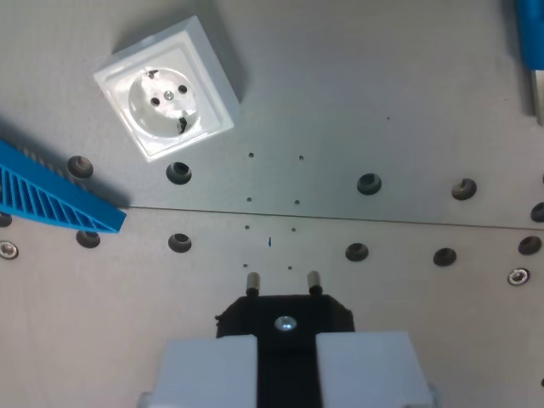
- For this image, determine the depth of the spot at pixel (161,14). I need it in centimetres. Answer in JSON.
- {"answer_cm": 31.1}
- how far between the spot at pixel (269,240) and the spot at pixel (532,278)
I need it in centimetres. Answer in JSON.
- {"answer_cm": 21.2}
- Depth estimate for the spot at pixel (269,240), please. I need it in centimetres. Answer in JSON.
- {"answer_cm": 39.3}
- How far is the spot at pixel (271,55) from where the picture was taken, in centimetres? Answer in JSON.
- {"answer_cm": 32.3}
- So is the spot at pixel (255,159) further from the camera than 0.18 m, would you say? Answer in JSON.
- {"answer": true}
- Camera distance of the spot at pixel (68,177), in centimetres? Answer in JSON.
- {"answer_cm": 36.5}
